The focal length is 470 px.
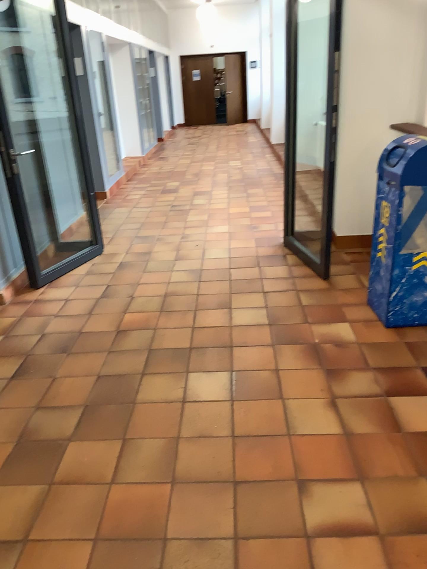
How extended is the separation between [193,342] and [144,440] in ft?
2.74

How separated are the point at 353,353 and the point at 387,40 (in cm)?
248

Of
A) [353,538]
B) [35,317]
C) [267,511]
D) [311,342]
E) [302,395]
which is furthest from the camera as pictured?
[35,317]

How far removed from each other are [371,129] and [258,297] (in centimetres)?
174

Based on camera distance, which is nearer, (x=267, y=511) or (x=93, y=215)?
(x=267, y=511)

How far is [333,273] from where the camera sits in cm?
366

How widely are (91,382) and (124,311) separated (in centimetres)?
82

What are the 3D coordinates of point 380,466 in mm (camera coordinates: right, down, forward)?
(665, 747, 1873)

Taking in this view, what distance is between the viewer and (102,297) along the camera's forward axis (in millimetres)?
3496

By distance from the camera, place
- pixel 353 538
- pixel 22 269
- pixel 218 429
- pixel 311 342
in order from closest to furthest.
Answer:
pixel 353 538 < pixel 218 429 < pixel 311 342 < pixel 22 269

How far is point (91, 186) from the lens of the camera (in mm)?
4312

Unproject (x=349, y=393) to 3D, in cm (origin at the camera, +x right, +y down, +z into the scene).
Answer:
(67, 56, 231)

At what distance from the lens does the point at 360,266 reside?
3.76m

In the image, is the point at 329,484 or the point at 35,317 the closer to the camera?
the point at 329,484

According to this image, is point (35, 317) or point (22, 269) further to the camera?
point (22, 269)

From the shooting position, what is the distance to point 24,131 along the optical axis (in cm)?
374

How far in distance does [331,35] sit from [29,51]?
2.65 m

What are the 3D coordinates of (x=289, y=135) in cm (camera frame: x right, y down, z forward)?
(66, -122, 405)

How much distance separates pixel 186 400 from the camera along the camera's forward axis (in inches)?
92.1

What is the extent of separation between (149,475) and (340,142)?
9.50 ft

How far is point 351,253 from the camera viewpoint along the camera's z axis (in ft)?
13.1

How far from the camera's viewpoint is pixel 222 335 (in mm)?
2889

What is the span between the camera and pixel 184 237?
15.2 feet
